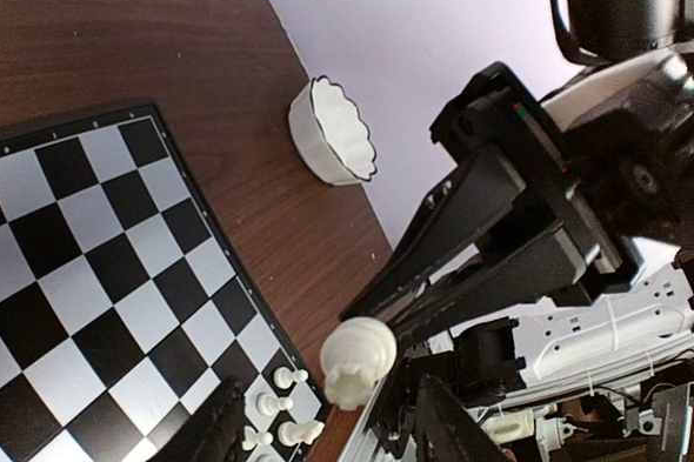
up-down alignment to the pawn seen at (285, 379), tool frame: 5.5 inches down
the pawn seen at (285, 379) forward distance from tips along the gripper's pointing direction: 4.6 inches
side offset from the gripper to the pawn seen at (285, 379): 1.3 inches to the left
